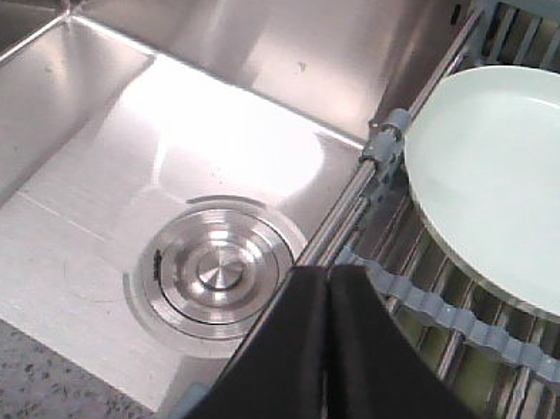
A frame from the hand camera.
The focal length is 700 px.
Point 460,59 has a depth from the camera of 16.2 inches.
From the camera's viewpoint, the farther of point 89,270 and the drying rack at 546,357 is point 89,270.
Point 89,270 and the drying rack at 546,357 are 11.3 inches apart.
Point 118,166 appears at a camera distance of 21.1 inches.
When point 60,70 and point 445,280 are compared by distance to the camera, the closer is point 445,280.
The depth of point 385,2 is 18.8 inches.
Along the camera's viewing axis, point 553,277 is 12.8 inches out.
